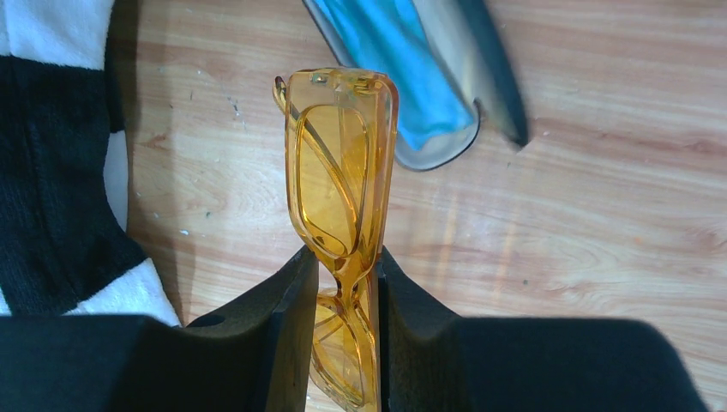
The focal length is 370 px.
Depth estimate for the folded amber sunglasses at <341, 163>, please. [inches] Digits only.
4.8
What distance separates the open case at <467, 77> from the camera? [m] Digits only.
0.233
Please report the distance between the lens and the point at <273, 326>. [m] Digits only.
0.071
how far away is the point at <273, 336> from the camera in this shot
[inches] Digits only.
2.7
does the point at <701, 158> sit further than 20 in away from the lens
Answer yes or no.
No.
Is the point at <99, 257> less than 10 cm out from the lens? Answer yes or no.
No.
